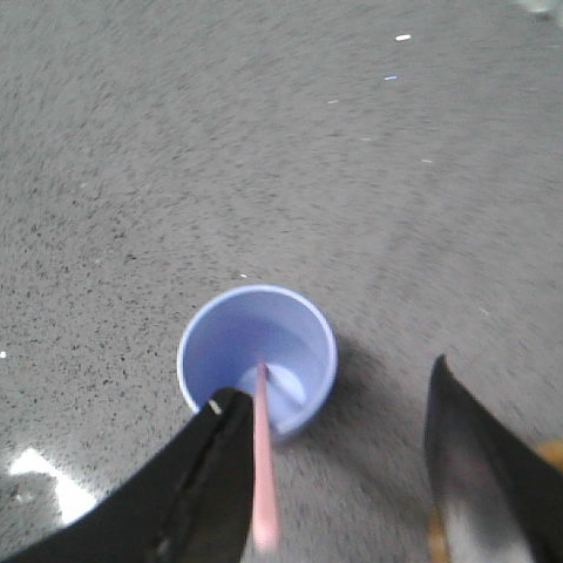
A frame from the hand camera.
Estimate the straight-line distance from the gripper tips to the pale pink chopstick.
Roughly 7.5 cm.

